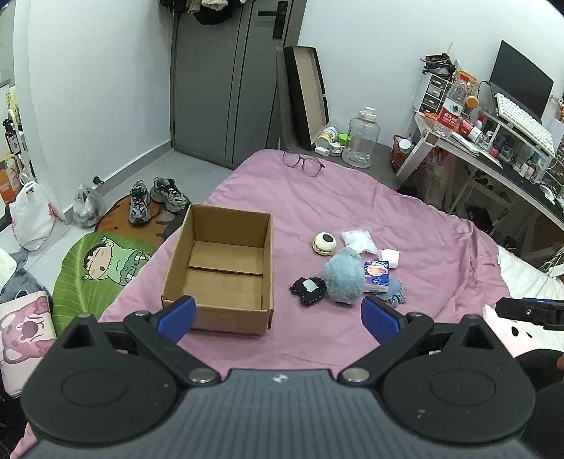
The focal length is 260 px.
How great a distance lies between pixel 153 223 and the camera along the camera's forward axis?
1.18 metres

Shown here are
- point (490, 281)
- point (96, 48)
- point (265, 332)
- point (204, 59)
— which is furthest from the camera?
point (204, 59)

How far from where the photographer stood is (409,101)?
40.13 inches

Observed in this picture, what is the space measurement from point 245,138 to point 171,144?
2.002 feet

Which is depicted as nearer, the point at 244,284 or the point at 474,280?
the point at 244,284

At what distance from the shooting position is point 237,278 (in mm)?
485

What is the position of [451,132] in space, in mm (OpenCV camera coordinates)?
(558, -331, 665)

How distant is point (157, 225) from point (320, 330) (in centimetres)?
101.1

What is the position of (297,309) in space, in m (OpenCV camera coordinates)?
(0.033, 0.134, 0.462)

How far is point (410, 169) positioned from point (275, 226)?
62.9 centimetres

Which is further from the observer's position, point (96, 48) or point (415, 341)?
point (96, 48)

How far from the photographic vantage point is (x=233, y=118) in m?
1.43

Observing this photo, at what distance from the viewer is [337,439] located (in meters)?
0.04

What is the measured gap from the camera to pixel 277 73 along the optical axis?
79.6 cm

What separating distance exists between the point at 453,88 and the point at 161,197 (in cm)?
134.7

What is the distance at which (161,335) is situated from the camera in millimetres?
77

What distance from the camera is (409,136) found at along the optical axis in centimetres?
107.9

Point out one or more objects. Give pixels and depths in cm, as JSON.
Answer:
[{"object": "white wad", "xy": [390, 258], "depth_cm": 53.9}, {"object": "empty cardboard box", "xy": [226, 268], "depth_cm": 49.3}, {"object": "cartoon mat", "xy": [106, 268], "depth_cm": 94.2}, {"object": "pink bedspread", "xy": [317, 198], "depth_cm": 70.1}, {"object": "cluttered desk", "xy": [494, 148], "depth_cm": 72.2}, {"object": "blue-grey plush", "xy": [344, 275], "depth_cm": 44.2}]
